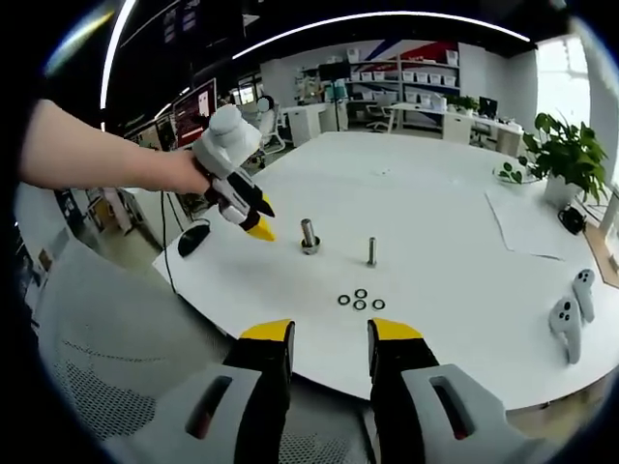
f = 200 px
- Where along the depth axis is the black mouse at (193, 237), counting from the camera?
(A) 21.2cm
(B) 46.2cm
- B
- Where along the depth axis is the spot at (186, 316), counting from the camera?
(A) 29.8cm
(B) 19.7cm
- A
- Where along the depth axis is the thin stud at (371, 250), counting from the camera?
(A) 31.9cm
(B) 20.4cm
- A
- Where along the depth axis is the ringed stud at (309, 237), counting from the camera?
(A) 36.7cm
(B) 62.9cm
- A
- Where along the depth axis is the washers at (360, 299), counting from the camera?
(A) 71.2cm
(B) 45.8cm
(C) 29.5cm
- C
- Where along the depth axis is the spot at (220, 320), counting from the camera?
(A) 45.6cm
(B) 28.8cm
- B
